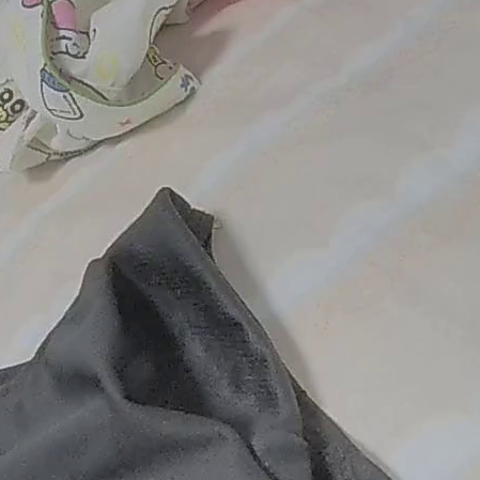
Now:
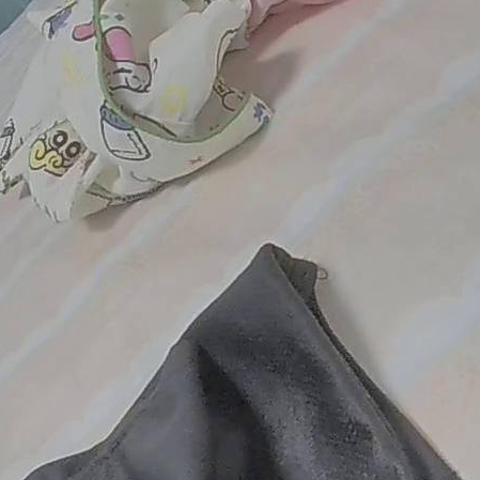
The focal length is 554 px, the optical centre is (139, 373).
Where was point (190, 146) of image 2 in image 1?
[120, 110]
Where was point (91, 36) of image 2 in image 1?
[38, 4]
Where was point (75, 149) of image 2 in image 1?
[19, 106]
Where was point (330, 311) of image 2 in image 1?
[222, 254]
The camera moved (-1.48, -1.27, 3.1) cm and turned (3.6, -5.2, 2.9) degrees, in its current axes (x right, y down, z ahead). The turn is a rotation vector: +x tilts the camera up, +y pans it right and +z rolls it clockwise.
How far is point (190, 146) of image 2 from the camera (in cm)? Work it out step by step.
In image 1: (120, 110)
Lens distortion: too large to triangulate
Depth by eye ~ 23.8 cm
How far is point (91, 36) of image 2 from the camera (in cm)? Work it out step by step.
In image 1: (38, 4)
Lens distortion: too large to triangulate
Depth by eye ~ 23.6 cm
